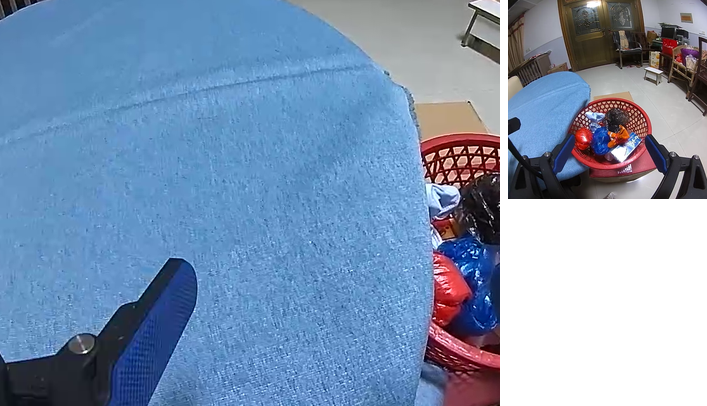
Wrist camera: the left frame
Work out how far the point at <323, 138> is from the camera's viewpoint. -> 28.4 cm
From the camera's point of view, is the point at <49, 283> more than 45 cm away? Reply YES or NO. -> NO
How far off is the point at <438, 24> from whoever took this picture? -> 160.0 cm
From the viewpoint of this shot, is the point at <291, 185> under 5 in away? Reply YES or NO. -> NO
